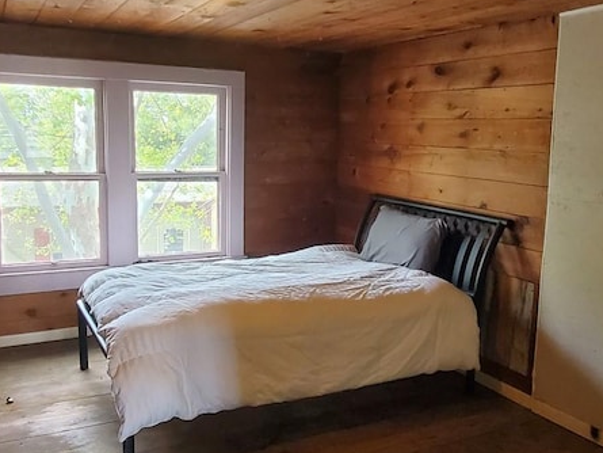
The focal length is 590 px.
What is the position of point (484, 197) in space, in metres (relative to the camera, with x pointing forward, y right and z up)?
(3.54, 1.10, 0.18)

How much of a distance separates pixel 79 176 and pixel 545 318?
10.3 feet

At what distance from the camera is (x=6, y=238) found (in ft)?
13.2

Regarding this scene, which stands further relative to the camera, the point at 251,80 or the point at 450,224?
the point at 251,80

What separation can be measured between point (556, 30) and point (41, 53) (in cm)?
315

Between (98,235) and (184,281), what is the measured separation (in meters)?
1.29

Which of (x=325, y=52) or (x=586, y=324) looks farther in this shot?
(x=325, y=52)

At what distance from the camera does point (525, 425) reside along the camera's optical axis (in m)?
3.17

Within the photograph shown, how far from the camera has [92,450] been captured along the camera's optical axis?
2.81 meters

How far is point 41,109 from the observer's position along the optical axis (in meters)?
3.99

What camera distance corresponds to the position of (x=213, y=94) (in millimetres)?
4497

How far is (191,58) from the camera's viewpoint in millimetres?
4322

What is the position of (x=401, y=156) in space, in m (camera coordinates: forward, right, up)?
(4.24, 0.72, 0.50)

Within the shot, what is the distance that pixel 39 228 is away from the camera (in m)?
4.12

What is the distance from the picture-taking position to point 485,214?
139 inches

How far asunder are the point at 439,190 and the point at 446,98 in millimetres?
598

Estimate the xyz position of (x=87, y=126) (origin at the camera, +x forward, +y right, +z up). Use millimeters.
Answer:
(4137, -1502, 700)

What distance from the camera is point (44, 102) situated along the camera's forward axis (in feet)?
13.1

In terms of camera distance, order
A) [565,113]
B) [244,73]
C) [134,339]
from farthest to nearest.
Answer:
[244,73] > [565,113] > [134,339]

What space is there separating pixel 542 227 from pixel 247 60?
8.24 ft

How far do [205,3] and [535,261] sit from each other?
2244 millimetres

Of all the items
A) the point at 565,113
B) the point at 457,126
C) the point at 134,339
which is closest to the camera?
the point at 134,339

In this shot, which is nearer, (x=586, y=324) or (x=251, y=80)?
(x=586, y=324)
